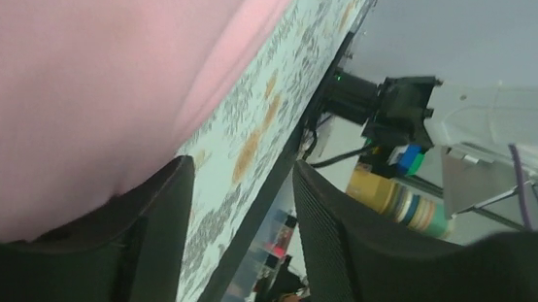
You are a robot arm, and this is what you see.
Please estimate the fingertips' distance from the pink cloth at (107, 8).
Roughly 8.2 centimetres.
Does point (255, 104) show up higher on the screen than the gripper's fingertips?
Yes.
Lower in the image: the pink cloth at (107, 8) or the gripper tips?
The gripper tips.
